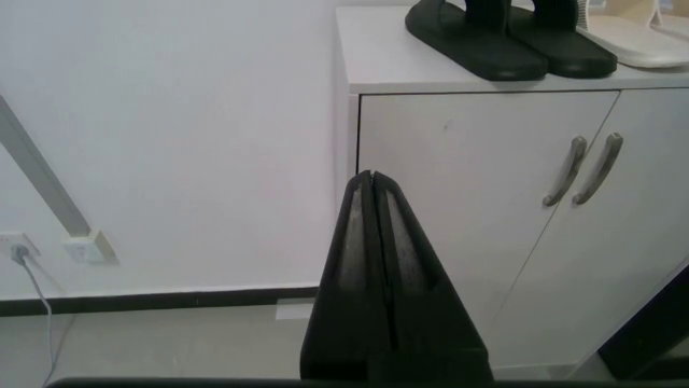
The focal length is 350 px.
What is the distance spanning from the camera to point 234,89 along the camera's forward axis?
540 millimetres

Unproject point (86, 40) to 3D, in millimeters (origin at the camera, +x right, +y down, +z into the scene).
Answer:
(-357, -219, 483)

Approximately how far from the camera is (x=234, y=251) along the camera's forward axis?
2.459ft

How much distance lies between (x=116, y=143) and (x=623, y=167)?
2.333ft

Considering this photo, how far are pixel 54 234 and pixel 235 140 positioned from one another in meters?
0.437

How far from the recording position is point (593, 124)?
0.330 meters

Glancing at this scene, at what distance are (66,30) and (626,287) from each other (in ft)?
2.871

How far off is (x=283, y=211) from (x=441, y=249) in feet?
1.169

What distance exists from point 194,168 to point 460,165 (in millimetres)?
467

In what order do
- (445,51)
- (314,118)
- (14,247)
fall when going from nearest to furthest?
(445,51) < (314,118) < (14,247)

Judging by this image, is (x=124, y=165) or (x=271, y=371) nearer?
(x=124, y=165)

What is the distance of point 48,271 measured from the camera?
0.749m

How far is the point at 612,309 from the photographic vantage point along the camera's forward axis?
1.796ft

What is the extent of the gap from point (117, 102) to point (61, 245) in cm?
37.1

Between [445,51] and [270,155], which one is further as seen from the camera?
[270,155]

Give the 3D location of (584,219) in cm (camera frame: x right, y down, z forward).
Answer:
(28.5, 2.6, 40.8)

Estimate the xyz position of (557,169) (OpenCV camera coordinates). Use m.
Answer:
(0.221, -0.029, 0.357)

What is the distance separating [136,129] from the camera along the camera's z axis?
565 millimetres

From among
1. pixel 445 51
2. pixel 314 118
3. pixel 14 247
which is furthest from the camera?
pixel 14 247

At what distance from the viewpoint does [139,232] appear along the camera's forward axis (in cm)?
69.7

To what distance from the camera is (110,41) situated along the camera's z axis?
1.595 ft

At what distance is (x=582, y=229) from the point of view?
418mm

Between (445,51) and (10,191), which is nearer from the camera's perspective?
(445,51)
